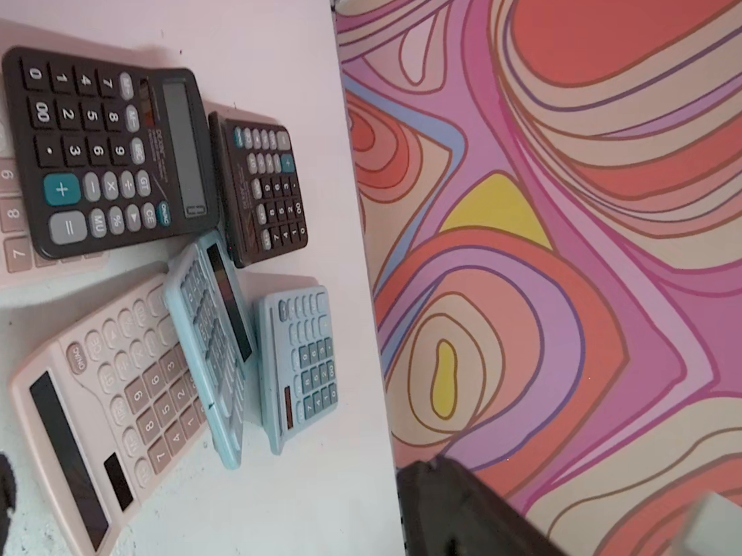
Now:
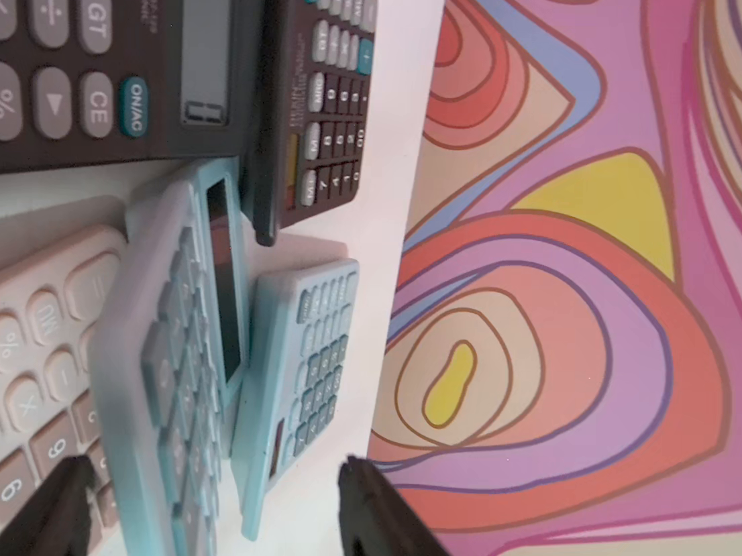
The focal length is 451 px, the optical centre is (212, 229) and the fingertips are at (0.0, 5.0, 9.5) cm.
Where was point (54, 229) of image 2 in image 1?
[138, 277]
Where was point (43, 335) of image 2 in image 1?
[141, 321]
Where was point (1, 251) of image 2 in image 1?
[117, 288]
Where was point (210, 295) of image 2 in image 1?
[221, 305]
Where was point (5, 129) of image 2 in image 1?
[118, 230]
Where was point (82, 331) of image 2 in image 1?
[158, 322]
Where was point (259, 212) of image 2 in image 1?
[235, 254]
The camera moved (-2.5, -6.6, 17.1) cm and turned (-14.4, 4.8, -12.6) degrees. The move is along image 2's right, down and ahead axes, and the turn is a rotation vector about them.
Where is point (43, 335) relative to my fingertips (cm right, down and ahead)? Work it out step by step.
Match in image 1: (141, 321)
Lens distortion: small
Corrected for the turn = (141, 321) rotated by (14.4, -4.8, 12.6) degrees = (97, 186)
Parallax in y = 186 - 335 = -149 px
Pixels from centre = 186 - 229 = -43 px
Depth = (focal length · move down - pixels from centre · move ahead) / parallax = (451 · (-6.6) - (-43) · 17.1) / (-149) = (-2976.6 - (-735.3)) / (-149) = -2241.3 / (-149) = 15.0 cm
Right of the camera ≈ -5.6 cm
Down from the camera ≈ 3.3 cm
From the fingertips = (right, down, depth) - fingertips = (-5.6, 3.3, 15.0) - (0.0, 5.0, 9.5) = (-5.6, -1.7, 5.5) cm
Would closing now pinch that exact spot? no
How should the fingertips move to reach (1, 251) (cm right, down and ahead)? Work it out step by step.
Match in image 1: (117, 288)
Lens distortion: small
Corrected for the turn = (117, 288) rotated by (14.4, -4.8, 12.6) degrees = (78, 148)
Parallax in y = 148 - 251 = -103 px
Pixels from centre = 148 - 229 = -81 px
Depth = (focal length · move down - pixels from centre · move ahead) / parallax = (451 · (-6.6) - (-81) · 17.1) / (-103) = (-2976.6 - (-1385.1)) / (-103) = -1591.5 / (-103) = 15.5 cm
Right of the camera = (x - centre x) · depth / focal length = (1 - 212) · 15.5 / 451 = -7.3 cm
Down from the camera = (y - centre y) · depth / focal length = (251 - 229) · 15.5 / 451 = 0.8 cm
From the fingertips = (right, down, depth) - fingertips = (-7.3, 0.8, 15.5) - (0.0, 5.0, 9.5) = (-7.3, -4.2, 6.0) cm
Would closing now pinch that exact spot? no
